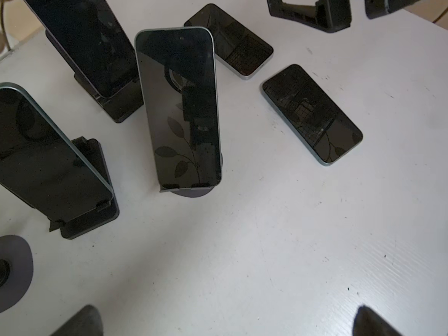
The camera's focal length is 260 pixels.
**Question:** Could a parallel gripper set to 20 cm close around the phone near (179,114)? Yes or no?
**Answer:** yes

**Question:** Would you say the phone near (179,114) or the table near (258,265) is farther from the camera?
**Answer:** The more distant is the table.

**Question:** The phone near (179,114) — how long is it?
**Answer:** That's around 18.1 cm.

